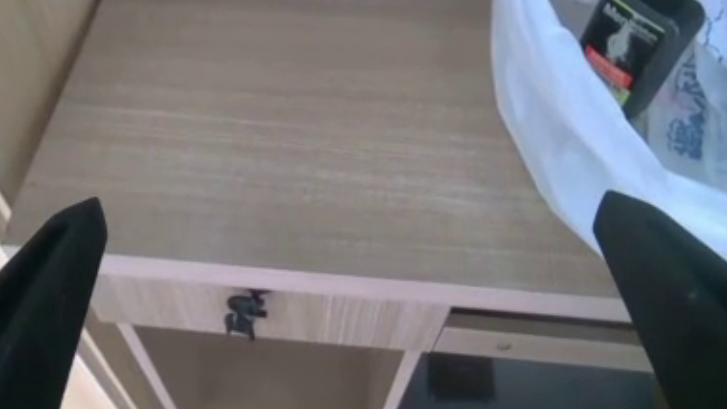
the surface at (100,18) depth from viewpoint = 54 cm
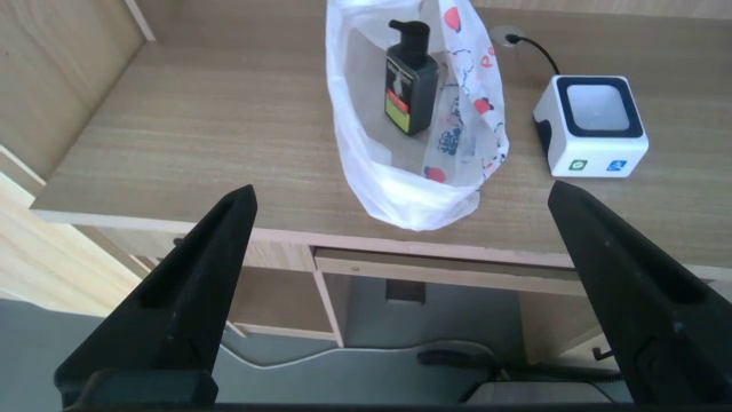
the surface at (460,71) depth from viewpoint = 48 cm
